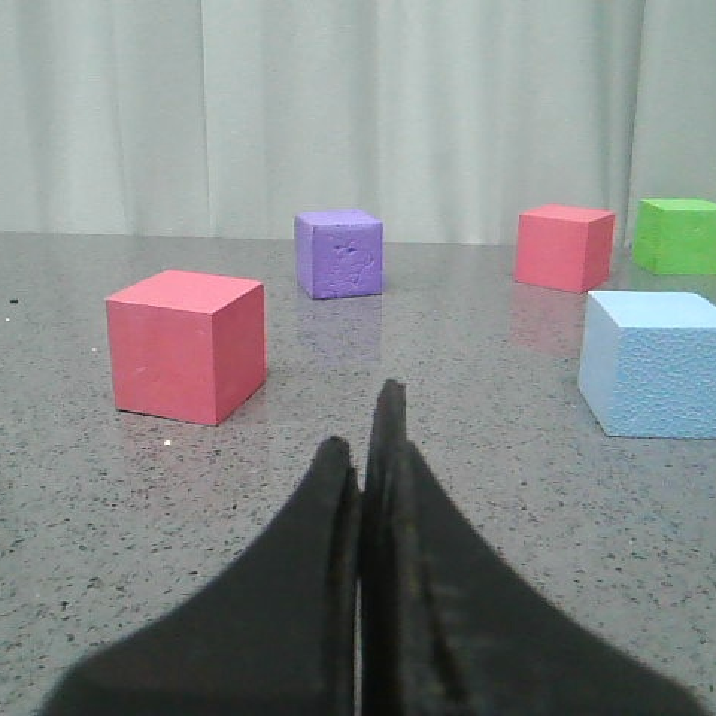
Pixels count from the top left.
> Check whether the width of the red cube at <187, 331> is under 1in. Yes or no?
No.
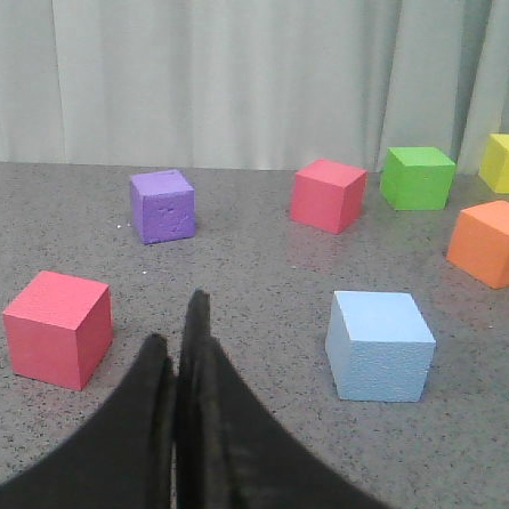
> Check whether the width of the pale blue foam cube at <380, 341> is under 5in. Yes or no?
Yes.
